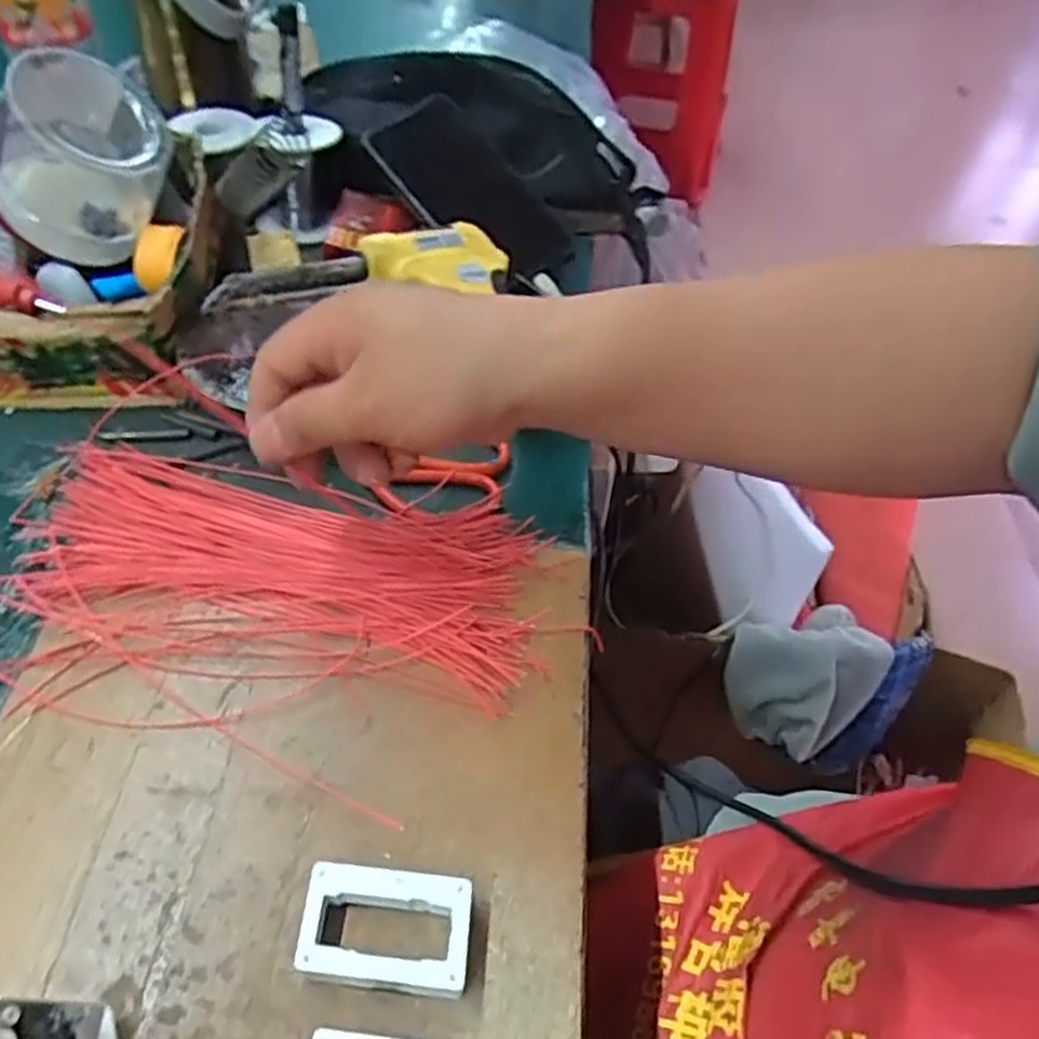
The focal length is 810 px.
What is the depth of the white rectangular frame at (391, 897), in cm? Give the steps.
Opposite edges: (301, 919), (469, 939)
Actual size ≈ 6.3 cm
Size in pixels = sqrt((469 - 301)^2 + (939 - 919)^2) = 169 px
Distance = focal length * actual size / size in pixels = 810 * 6.3 / 169 = 30.2 cm
